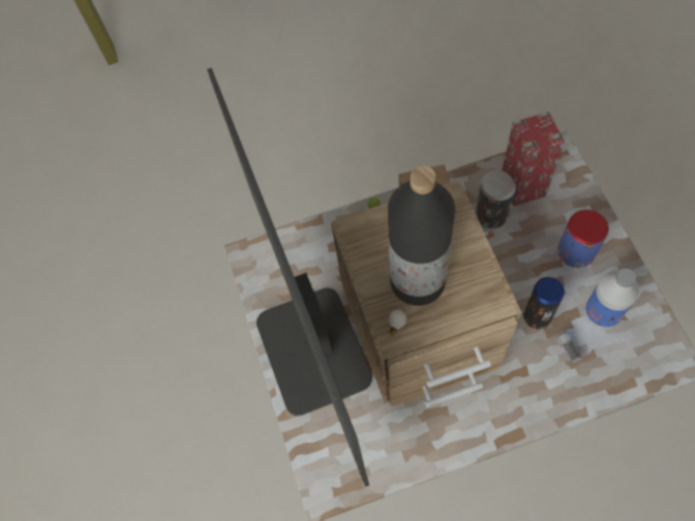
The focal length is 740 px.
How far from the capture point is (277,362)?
1.398m

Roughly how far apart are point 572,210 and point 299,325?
597 millimetres

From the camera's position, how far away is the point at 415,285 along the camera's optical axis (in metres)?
1.087

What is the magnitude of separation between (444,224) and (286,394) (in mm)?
566

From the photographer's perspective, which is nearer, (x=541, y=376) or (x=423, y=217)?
(x=423, y=217)

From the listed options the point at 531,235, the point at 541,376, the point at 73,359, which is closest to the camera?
the point at 541,376

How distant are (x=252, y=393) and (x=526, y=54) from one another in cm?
161.8

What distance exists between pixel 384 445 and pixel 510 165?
23.13 inches

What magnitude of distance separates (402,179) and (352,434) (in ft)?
2.450

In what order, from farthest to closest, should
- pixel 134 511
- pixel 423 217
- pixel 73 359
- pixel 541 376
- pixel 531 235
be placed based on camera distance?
pixel 73 359
pixel 134 511
pixel 531 235
pixel 541 376
pixel 423 217

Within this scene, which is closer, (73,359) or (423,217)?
(423,217)

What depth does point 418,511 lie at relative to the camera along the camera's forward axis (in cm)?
214.1

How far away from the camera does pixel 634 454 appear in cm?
216.9

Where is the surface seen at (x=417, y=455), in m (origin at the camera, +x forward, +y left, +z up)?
(1.318, -0.124, -0.345)

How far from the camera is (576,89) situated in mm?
2730

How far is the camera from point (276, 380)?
4.540 feet

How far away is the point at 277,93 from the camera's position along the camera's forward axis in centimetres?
281.2

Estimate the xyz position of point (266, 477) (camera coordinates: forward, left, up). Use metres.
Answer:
(2.210, 0.241, -0.643)

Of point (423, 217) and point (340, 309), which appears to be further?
point (340, 309)

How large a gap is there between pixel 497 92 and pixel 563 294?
162.0 centimetres

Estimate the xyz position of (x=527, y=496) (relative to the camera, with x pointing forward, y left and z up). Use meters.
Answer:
(2.138, -0.518, -0.679)

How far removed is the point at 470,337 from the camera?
1139mm

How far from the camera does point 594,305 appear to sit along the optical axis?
4.408 ft
